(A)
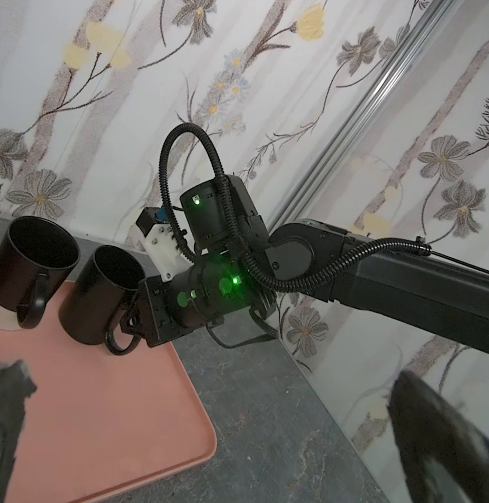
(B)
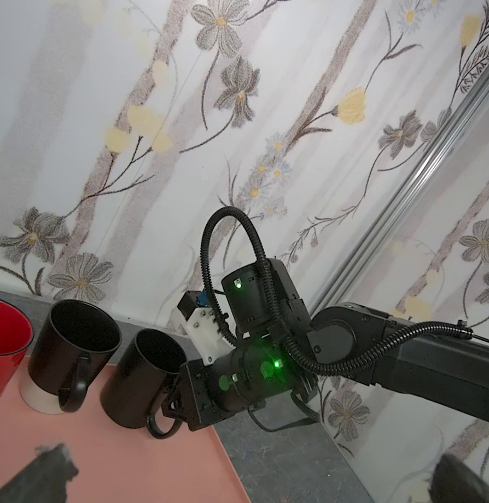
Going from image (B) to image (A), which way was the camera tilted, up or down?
down
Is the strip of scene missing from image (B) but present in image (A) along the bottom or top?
bottom
